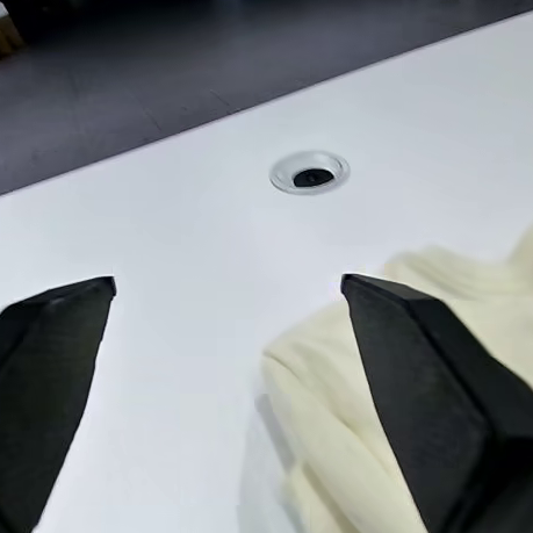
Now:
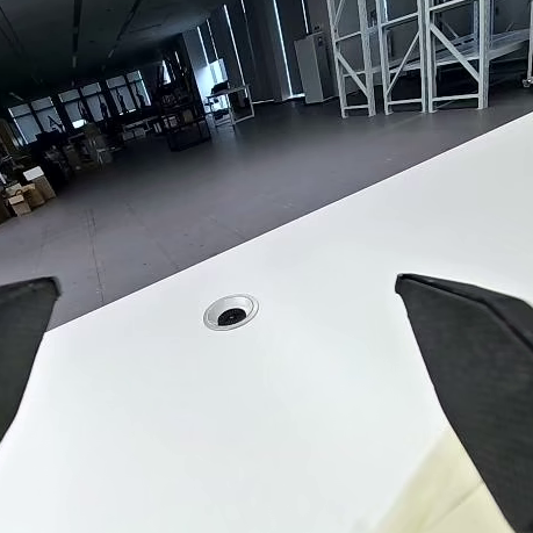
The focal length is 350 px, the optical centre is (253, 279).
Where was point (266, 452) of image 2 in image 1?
hidden
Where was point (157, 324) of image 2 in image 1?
[208, 180]
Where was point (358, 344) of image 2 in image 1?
[504, 221]
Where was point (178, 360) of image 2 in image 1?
[248, 225]
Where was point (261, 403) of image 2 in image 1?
hidden
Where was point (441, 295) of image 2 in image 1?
on the gripper
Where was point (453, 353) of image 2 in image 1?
on the gripper
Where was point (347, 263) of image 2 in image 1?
[463, 122]
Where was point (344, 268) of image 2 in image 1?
[459, 129]
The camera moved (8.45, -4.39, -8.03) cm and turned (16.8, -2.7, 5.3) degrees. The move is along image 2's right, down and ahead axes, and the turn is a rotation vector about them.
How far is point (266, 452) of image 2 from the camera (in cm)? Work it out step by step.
Match in image 1: hidden, so can't triangulate
Depth by eye ~ 24.4 cm
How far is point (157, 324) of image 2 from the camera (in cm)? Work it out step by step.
Match in image 1: (208, 180)
Lens distortion: small
Without the rotation = (208, 180) rotated by (-16.8, 2.7, -5.3) degrees = (222, 289)
Disparity in x = 222 - 157 = 65 px
Pixels from centre = 222 - 253 = -31 px
Depth = (focal length * move right - pixels from centre * move ahead) / disparity = (350 * 8.45 - (-31) * (-8.03)) / 65 = (2957.5 - 248.93) / 65 = 2708.57 / 65 = 41.7 cm
